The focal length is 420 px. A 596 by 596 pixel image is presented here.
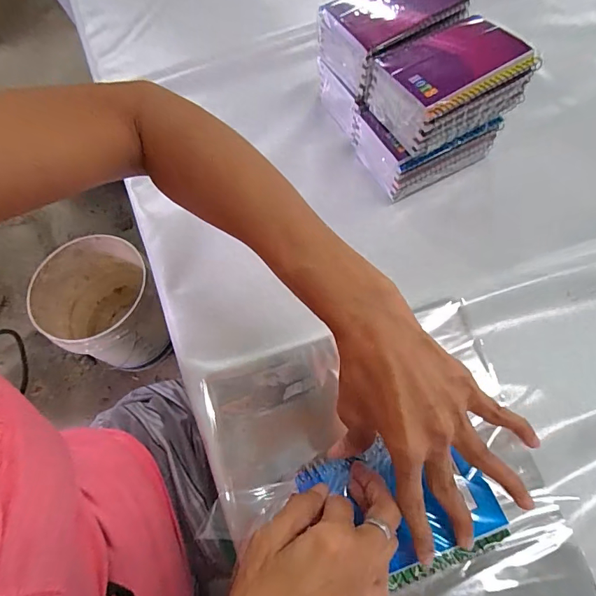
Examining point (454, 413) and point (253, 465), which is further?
point (253, 465)

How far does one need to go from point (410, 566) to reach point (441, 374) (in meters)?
0.140

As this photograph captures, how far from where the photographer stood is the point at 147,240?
488 millimetres

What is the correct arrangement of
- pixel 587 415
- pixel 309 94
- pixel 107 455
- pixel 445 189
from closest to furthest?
pixel 587 415, pixel 107 455, pixel 445 189, pixel 309 94

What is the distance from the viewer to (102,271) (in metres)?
1.248

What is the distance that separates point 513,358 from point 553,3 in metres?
0.548

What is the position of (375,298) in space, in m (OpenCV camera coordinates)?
(0.047, 0.000, 0.254)

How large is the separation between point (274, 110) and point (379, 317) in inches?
16.48

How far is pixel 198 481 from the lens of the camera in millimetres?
502

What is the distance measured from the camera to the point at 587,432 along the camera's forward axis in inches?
14.08

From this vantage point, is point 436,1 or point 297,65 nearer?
point 436,1

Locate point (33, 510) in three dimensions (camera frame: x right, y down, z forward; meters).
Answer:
(-0.152, 0.122, 0.240)

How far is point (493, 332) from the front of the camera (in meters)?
0.390

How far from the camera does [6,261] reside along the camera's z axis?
1558 mm

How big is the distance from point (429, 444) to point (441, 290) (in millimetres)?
208

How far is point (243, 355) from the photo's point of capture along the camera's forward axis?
0.409 m

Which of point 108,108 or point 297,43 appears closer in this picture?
point 108,108

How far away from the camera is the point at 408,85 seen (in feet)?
1.299

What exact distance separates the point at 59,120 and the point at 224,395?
260mm

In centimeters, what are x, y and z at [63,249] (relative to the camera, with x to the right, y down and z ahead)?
(-60.4, -12.5, 107.9)

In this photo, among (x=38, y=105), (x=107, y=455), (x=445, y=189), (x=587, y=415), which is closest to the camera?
(x=38, y=105)

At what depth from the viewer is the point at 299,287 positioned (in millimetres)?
265

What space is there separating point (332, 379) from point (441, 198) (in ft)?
0.807
